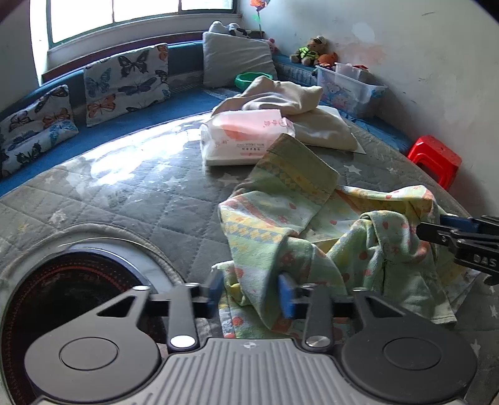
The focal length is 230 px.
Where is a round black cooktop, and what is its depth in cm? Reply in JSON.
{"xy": [62, 298], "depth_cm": 17.2}
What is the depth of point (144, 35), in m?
1.53
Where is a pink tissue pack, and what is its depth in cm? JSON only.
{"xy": [246, 136], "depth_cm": 30.0}
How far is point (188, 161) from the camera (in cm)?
32.6
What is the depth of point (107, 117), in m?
1.20
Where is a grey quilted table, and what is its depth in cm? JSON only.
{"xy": [130, 198], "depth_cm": 27.0}
